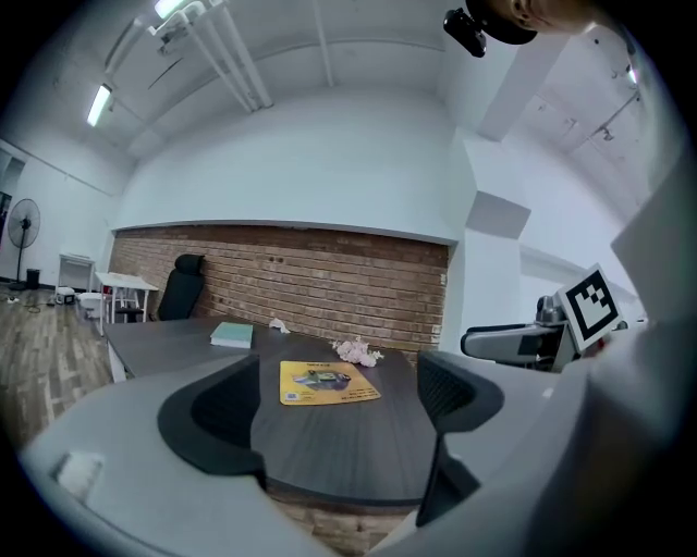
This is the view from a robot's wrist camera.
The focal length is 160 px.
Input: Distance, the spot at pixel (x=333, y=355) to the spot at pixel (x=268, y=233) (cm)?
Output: about 90.8 cm
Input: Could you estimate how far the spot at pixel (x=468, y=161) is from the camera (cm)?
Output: about 67.2 cm
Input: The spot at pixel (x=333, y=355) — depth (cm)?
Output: about 71.8 cm
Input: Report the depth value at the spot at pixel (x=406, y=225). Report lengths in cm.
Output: about 86.4 cm
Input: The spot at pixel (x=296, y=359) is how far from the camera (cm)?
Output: about 59.9 cm
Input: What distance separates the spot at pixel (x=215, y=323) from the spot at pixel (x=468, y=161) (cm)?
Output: about 168.8 cm
